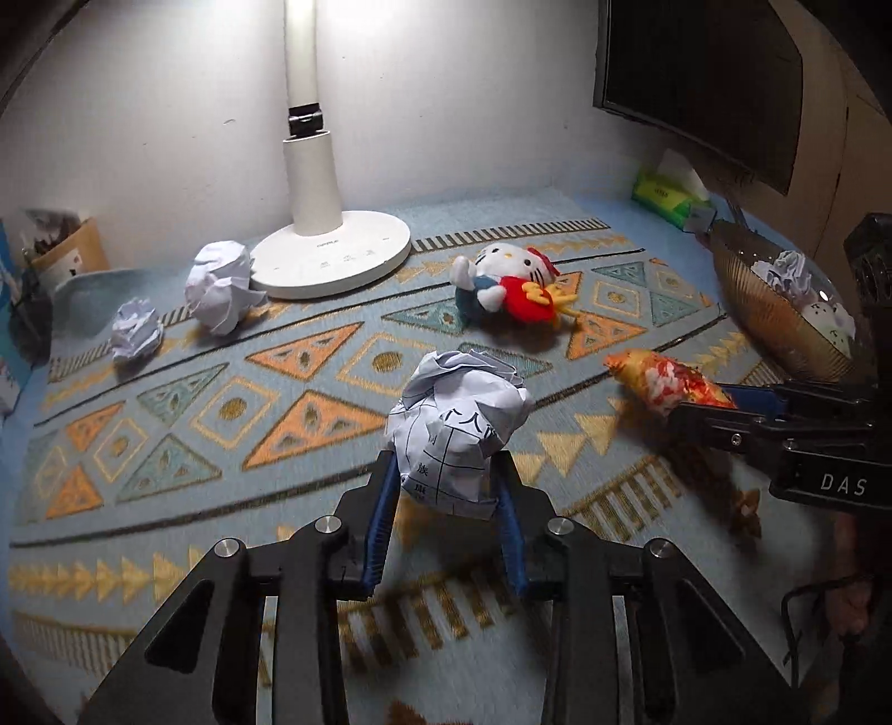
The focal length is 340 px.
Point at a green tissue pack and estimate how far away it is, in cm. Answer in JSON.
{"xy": [672, 198], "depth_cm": 41.5}
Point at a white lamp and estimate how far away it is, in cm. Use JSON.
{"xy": [329, 254], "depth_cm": 26.6}
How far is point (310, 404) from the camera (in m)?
0.179
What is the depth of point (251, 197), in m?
0.300
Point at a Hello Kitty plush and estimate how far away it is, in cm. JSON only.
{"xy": [507, 281], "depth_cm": 20.4}
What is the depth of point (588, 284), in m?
0.271
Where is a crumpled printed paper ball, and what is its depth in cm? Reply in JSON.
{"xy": [457, 418], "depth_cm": 9.4}
